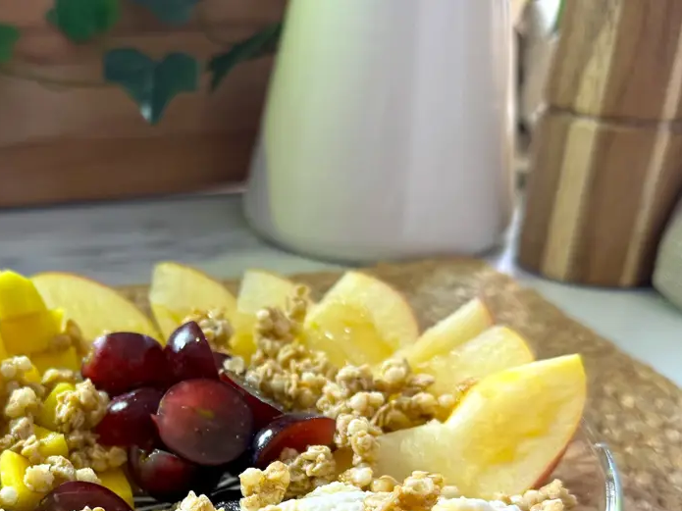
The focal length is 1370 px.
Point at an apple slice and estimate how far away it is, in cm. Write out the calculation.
Position in the image: (498, 430)
Edge pixels: (377, 472), (584, 392)
Size in pixels = sqrt((584 - 377)^2 + (472 - 392)^2) = 222 px
True size ≈ 5.7 cm
Depth = focal length * true size / size in pixels = 1370 * 5.7 / 222 = 35.2 cm
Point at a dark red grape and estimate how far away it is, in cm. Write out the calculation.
Position in the image: (204, 422)
Edge pixels: (158, 405), (250, 438)
Size in pixels = sqrt((250 - 158)^2 + (438 - 405)^2) = 98 px
True size ≈ 2.5 cm
Depth = focal length * true size / size in pixels = 1370 * 2.5 / 98 = 34.9 cm
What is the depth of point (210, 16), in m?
0.578
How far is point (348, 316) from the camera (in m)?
0.412
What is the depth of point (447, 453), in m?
0.348
